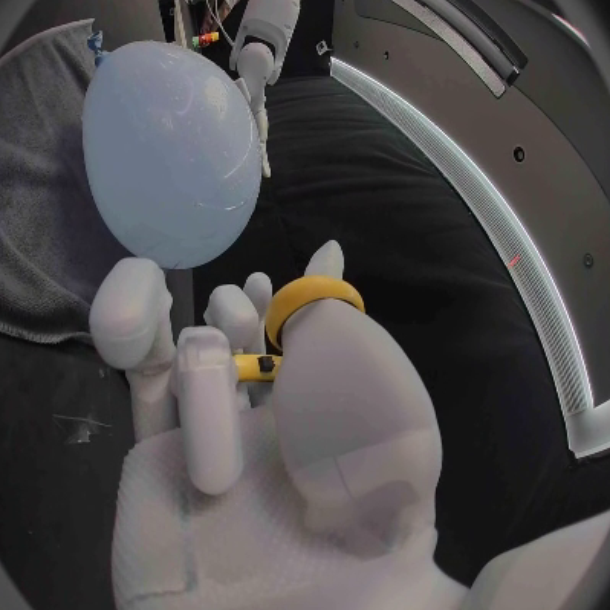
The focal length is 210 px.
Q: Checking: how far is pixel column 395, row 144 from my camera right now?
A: 149.2 cm
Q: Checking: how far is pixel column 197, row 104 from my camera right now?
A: 11.2 cm
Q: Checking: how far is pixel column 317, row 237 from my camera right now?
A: 94.3 cm
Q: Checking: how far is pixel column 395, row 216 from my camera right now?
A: 109.1 cm
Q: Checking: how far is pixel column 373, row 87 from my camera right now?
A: 167.3 cm
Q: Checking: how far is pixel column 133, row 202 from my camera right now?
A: 11.6 cm
